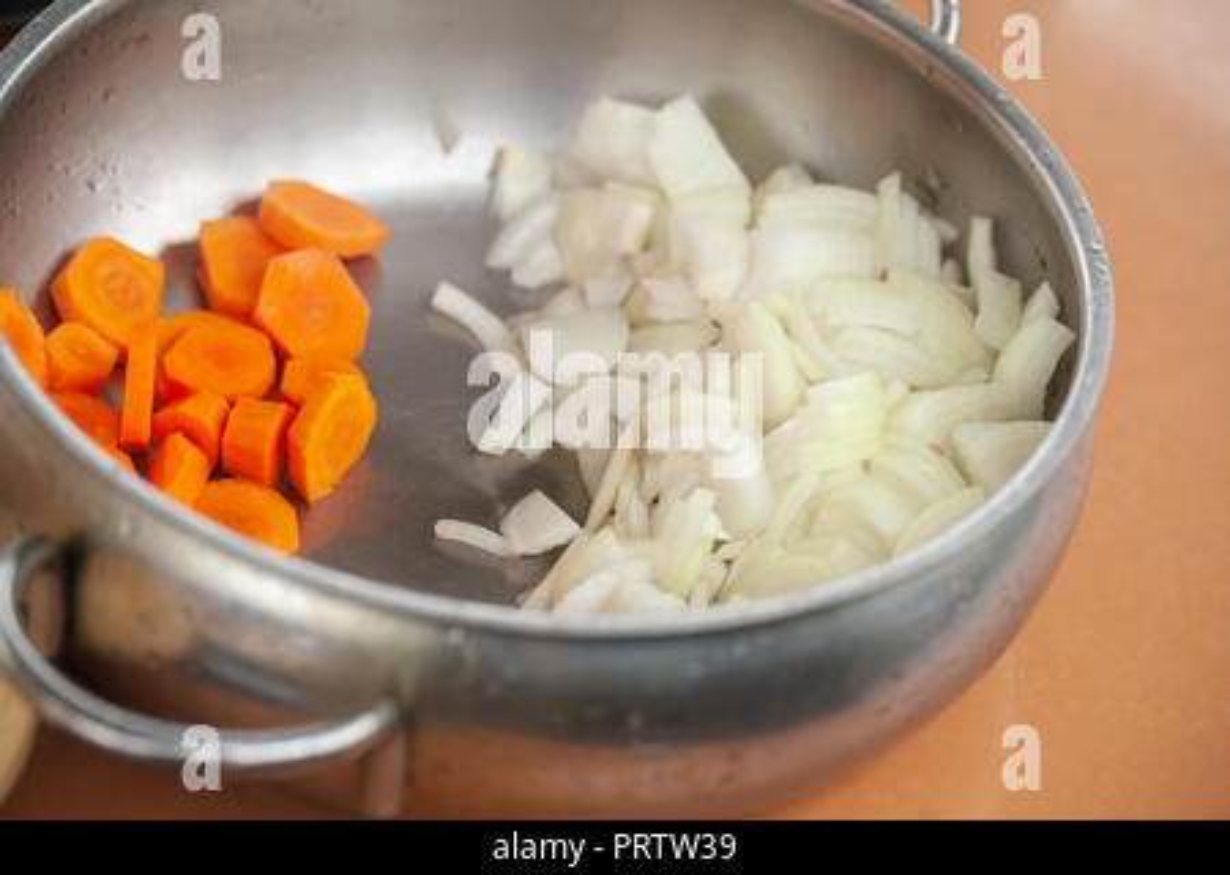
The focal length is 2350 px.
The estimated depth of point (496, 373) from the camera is 0.552 m.
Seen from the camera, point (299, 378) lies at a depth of 0.533 m.
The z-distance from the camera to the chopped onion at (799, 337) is 0.537 m.
